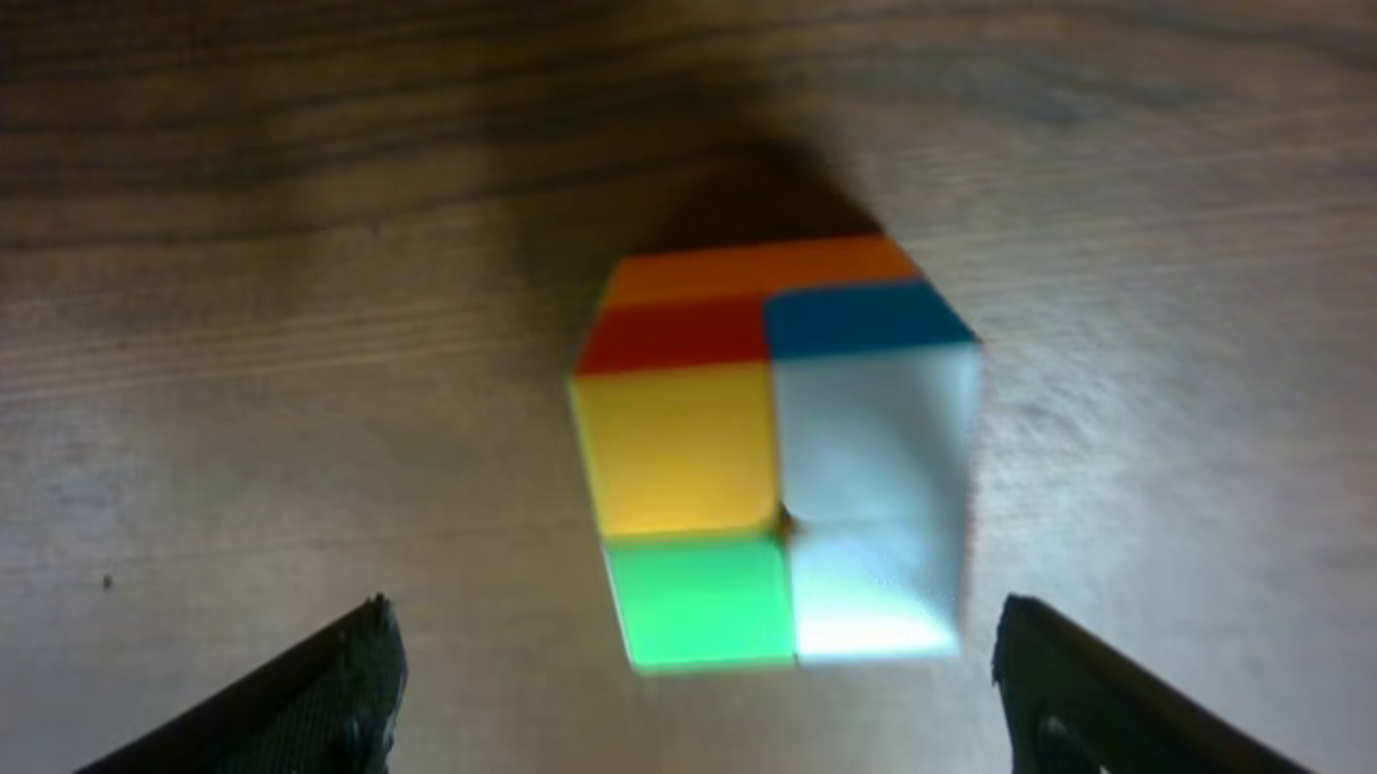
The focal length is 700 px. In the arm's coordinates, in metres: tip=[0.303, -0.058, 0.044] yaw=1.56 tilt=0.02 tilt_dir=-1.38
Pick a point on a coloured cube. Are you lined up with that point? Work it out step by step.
Coloured cube: pixel (777, 383)
Spot straight below the gripper: (681, 617)
Offset right in the picture ≈ 0.012 m
Offset up in the picture ≈ 0.036 m
Picture right, in the arm's axes = (cos(yaw), sin(yaw)) = (cos(1.56), sin(1.56)) = (0.011, 1.000)
Picture up, in the arm's axes = (-sin(yaw), cos(yaw)) = (-1.000, 0.011)
Move = offset right * picture right + offset up * picture up = 0.012 * (0.011, 1.000) + 0.036 * (-1.000, 0.011) = (-0.036, 0.012) m
Goal = tip + move = (0.303, -0.058) + (-0.036, 0.012) = (0.267, -0.046) m
Distance to move = sqrt((-0.036)^2 + 0.012^2) = 0.038 m
Lined up (within 0.02 m)? 0.038 >= 0.02, so no
